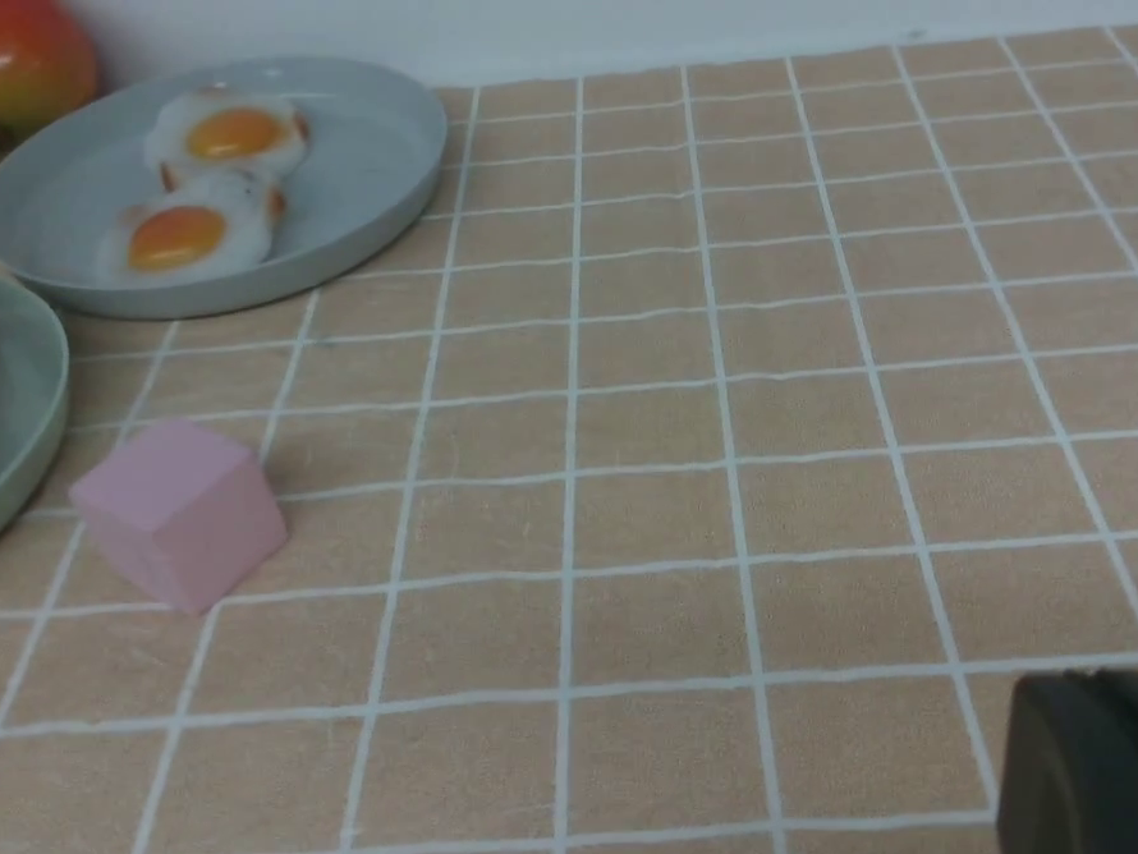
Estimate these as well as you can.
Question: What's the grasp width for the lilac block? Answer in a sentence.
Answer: From the image, the width of the lilac block is estimated at 51 mm.

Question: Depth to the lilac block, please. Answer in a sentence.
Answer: Seen from the camera, the lilac block lies at a depth of 299 mm.

